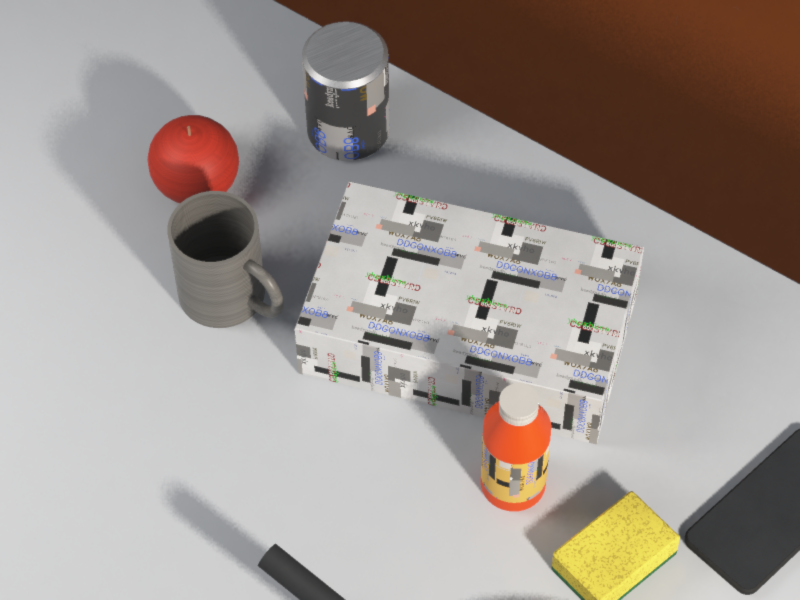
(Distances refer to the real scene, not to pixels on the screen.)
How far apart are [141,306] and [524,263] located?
0.330m

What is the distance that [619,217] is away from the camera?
1.903 meters

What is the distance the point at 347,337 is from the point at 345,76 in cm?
24.0

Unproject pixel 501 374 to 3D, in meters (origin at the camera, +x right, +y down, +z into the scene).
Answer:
(0.080, 0.059, 1.733)

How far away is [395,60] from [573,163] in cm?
119.0

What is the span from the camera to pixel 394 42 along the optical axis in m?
3.112

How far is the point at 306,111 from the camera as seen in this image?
6.292ft

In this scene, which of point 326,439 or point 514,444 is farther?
point 326,439

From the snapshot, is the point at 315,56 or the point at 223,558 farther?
the point at 315,56

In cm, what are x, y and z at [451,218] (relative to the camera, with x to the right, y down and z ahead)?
(4.3, -6.8, 181.7)

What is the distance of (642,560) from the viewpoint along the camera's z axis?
1688 mm

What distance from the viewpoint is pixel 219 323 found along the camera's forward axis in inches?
72.32

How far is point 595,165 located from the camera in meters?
2.989

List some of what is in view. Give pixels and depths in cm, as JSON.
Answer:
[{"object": "can", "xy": [346, 90], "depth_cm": 185.1}, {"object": "bottle", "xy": [515, 449], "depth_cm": 166.7}]

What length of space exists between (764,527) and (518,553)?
0.195 metres

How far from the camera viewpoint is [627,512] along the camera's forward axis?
1.711 m

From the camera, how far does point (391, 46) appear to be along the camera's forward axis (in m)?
3.108

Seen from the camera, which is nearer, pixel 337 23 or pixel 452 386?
pixel 452 386
